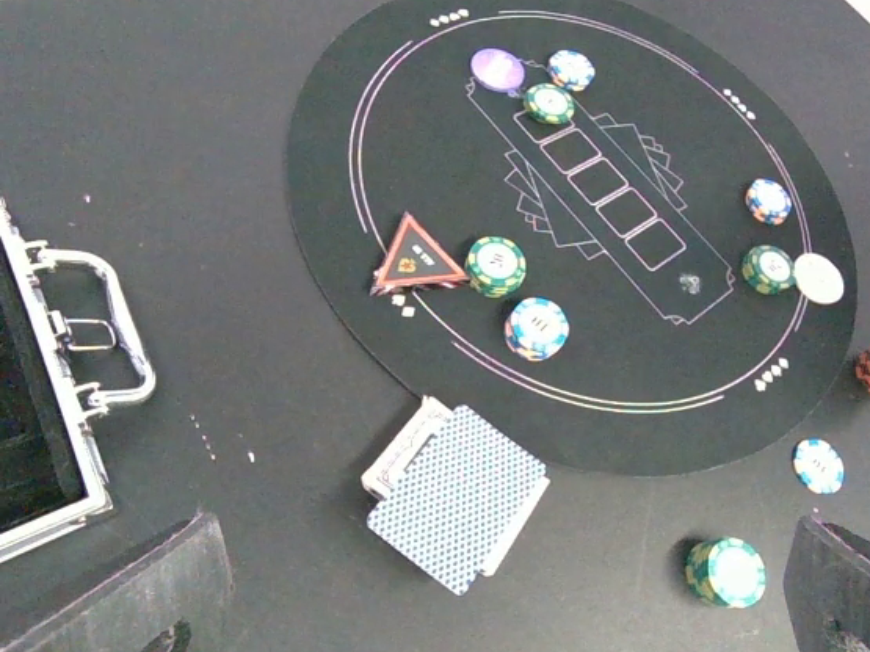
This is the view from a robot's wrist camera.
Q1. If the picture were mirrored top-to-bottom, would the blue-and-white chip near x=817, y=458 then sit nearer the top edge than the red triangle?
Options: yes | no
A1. yes

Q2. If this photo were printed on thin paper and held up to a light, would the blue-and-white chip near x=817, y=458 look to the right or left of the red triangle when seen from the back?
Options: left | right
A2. left

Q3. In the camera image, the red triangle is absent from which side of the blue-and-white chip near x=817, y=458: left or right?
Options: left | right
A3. right

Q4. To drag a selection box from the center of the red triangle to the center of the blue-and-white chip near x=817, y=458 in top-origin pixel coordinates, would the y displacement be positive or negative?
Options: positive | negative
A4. positive

